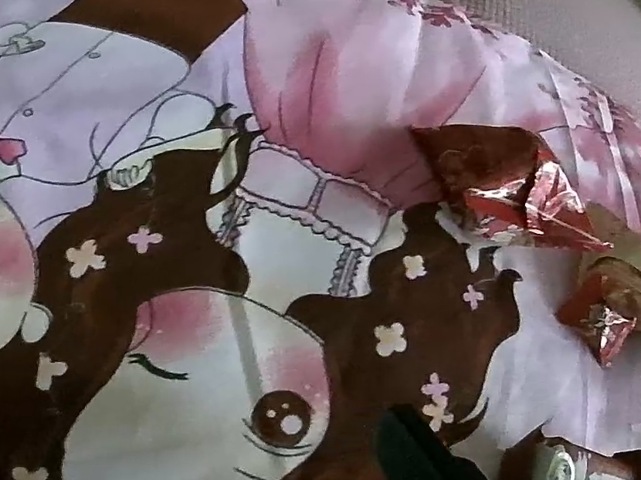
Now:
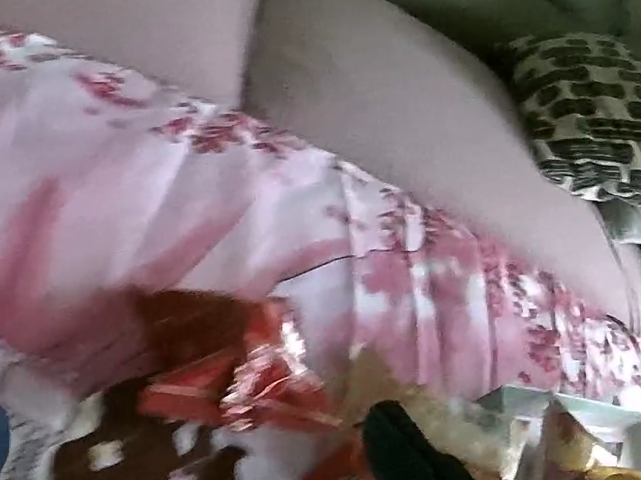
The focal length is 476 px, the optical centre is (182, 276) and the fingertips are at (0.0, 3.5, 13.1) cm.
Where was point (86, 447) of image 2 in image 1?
[399, 257]
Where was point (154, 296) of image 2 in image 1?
[436, 131]
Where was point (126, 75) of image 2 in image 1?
out of view
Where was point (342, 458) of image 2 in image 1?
[592, 288]
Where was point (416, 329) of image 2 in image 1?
[622, 198]
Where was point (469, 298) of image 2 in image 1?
out of view
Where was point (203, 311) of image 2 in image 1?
[484, 142]
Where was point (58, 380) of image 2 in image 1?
[367, 197]
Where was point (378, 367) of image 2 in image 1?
[605, 219]
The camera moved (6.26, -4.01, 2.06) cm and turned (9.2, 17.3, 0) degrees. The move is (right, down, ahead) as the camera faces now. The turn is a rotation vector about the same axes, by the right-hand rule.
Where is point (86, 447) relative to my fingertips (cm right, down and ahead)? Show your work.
Same point in image 1: (399, 257)
Lens distortion: too large to triangulate
Depth by eye ≈ 16.1 cm
Right of the camera ≈ -3.4 cm
Down from the camera ≈ 6.2 cm
From the fingertips = (right, down, depth) - fingertips = (-3.4, 6.2, 16.1) - (0.0, 3.5, 13.1) = (-3.4, 2.7, 3.0) cm
Between the fingers? no
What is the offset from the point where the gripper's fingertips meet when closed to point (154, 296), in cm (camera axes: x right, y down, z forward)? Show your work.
Same point in image 1: (436, 131)
Lens distortion: too large to triangulate
Depth by eye ≈ 19.6 cm
Right of the camera = (x - centre x) * depth / focal length = (154 - 182) * 19.6 / 476 = -1.2 cm
Down from the camera = (y - centre y) * depth / focal length = (296 - 276) * 19.6 / 476 = 0.8 cm
From the fingertips = (right, down, depth) - fingertips = (-1.2, 0.8, 19.6) - (0.0, 3.5, 13.1) = (-1.2, -2.7, 6.5) cm
Between the fingers? no
